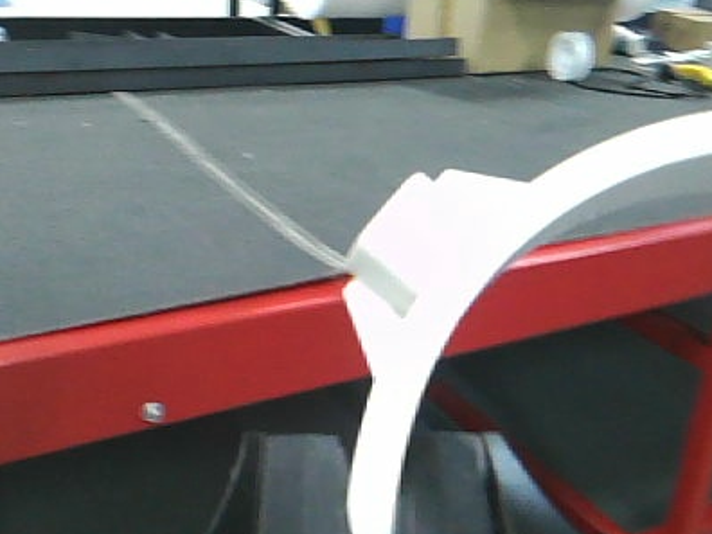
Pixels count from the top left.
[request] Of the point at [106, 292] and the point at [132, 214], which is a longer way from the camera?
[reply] the point at [132, 214]
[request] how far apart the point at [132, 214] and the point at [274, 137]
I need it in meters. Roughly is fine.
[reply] 0.39 m
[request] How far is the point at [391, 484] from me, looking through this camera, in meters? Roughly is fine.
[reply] 0.11 m
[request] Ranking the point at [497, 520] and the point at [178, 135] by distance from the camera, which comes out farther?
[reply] the point at [178, 135]
